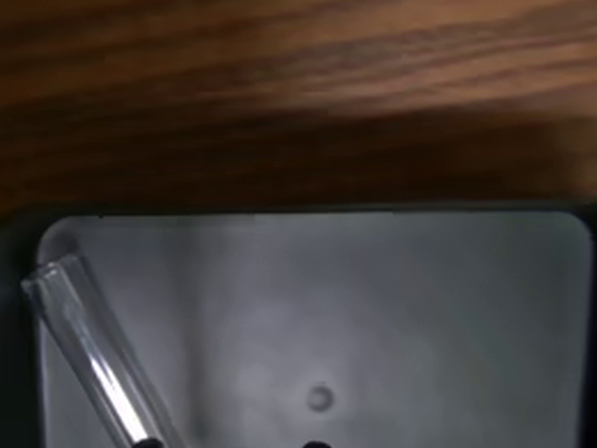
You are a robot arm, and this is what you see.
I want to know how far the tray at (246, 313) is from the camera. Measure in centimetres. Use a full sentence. The estimated depth of the tray at (246, 313) from the camera is 22.1 centimetres.
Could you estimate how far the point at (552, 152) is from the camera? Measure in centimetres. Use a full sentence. From where the picture was taken, the point at (552, 152) is about 23.2 centimetres away.
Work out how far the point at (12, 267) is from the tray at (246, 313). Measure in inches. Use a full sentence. Measured in 3D, the distance from the point at (12, 267) to the tray at (246, 313) is 2.7 inches.
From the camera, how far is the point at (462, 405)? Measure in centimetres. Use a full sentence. Relative to the camera, the point at (462, 405) sits at a depth of 23.7 centimetres.
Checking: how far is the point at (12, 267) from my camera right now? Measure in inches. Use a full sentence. From the viewpoint of this photo, the point at (12, 267) is 7.5 inches away.
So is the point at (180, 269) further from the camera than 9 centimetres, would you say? Yep
